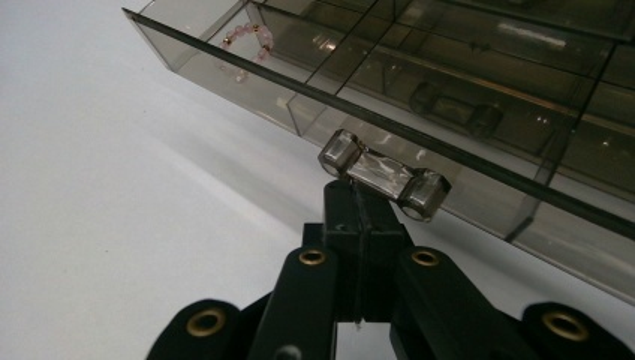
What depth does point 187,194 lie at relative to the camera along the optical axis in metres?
0.16

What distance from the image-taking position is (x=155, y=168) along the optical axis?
0.569 ft

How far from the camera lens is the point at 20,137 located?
21.0cm

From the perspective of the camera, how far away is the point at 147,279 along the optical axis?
0.15 meters

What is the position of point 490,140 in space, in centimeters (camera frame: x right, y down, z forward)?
(7.1, -1.6, 13.2)

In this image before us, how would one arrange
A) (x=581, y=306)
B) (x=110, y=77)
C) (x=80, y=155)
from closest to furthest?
(x=581, y=306), (x=80, y=155), (x=110, y=77)

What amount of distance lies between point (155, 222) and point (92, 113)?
10.1cm

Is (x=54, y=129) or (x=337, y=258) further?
(x=54, y=129)

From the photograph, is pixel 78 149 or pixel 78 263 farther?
pixel 78 149

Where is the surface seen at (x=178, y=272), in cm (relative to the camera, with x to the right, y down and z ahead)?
(-6.1, 4.1, 14.4)

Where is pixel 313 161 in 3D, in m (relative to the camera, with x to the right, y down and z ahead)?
(-0.002, -0.009, 0.154)

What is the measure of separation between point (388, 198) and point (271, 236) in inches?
2.87

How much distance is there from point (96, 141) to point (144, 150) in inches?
1.47

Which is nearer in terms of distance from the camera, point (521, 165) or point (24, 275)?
point (521, 165)

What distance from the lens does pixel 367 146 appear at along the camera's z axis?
0.274 ft

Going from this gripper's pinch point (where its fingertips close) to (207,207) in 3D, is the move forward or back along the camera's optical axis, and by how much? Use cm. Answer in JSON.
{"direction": "forward", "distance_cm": 4.3}

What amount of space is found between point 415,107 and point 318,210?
0.196ft

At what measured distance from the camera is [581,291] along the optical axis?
10.6 cm

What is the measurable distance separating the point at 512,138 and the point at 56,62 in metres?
0.30

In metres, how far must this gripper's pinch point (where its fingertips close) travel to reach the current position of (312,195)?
0.04

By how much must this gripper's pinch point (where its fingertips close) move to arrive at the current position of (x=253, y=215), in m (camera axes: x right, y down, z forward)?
(-0.038, 0.010, 0.036)

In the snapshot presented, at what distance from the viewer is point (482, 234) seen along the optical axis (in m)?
0.12

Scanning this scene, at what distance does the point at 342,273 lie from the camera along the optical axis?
2.94 inches

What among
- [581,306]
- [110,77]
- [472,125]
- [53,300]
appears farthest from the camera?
[110,77]

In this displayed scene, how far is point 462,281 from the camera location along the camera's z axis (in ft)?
0.20

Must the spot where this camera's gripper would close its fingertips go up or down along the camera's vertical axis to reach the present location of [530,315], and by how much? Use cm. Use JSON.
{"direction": "down", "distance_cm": 1.7}

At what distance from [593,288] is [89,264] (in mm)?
205
